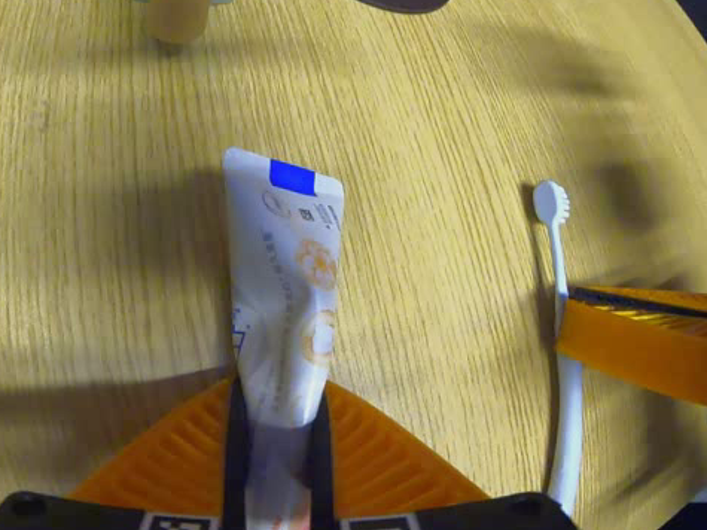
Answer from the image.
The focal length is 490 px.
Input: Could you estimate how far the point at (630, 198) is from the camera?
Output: 24.3 centimetres.
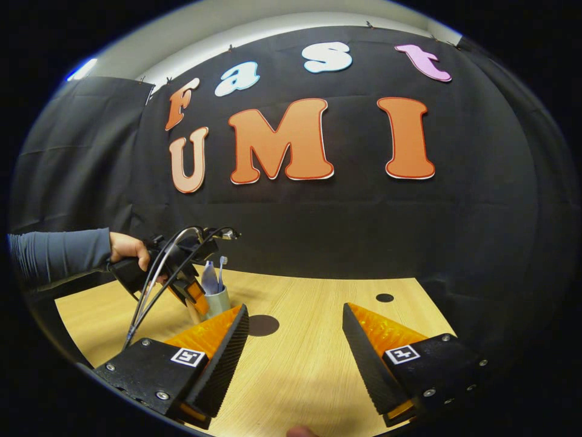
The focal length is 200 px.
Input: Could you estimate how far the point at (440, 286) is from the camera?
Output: 47.9 centimetres.
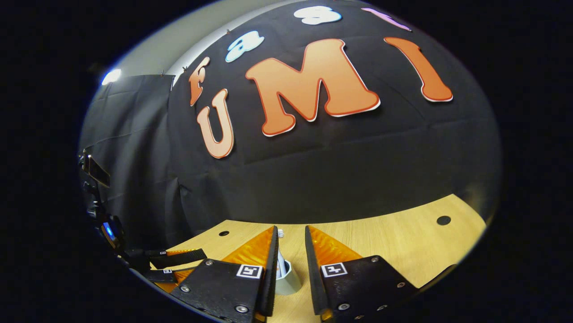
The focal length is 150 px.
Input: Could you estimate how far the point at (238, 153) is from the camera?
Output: 52.2 centimetres.
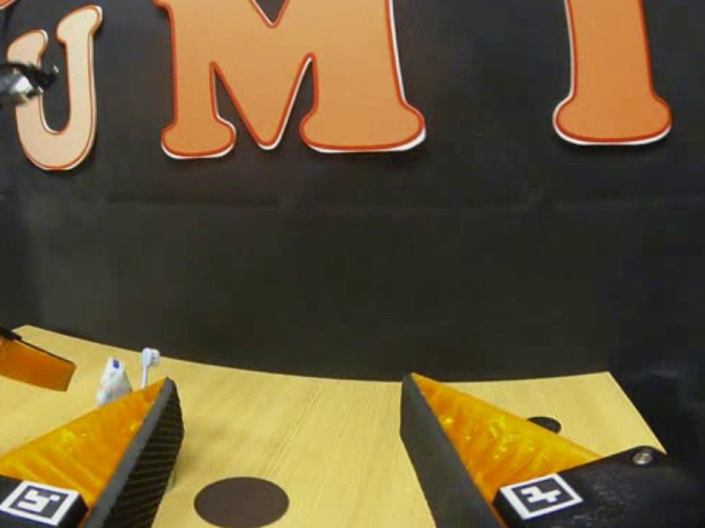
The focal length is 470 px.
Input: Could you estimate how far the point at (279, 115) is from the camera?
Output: 51.1 centimetres.
